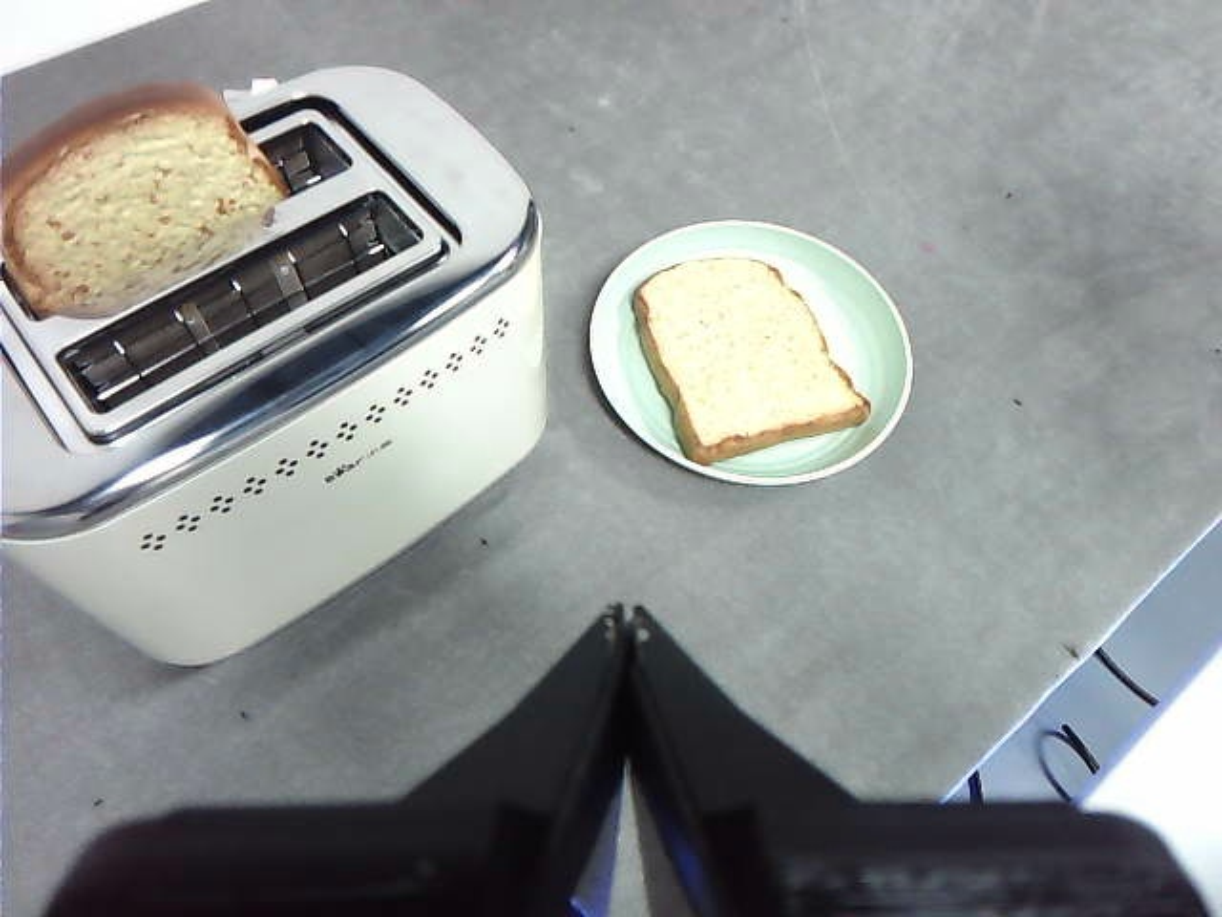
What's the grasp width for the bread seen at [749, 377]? 4.4 inches
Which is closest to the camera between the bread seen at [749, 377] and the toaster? the toaster
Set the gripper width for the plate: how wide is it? 8.1 inches
